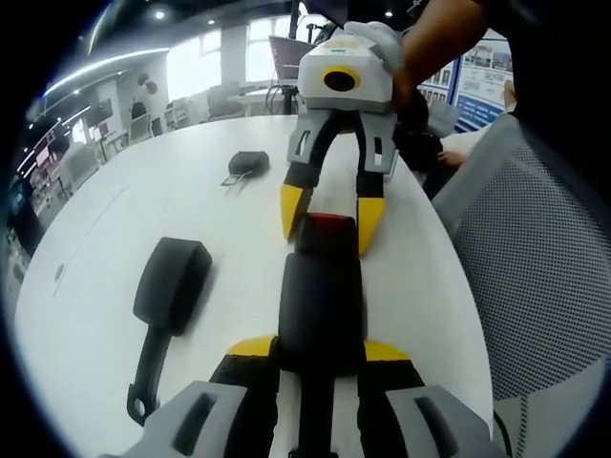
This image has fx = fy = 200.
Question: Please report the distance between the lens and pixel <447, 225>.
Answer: approximately 24.3 cm

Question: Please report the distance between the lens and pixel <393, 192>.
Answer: approximately 25.2 cm

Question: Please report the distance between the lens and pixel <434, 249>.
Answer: approximately 18.2 cm

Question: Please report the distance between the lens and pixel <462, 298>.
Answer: approximately 14.3 cm

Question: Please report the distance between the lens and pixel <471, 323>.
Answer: approximately 12.5 cm

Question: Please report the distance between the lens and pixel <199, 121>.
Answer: approximately 298.6 cm

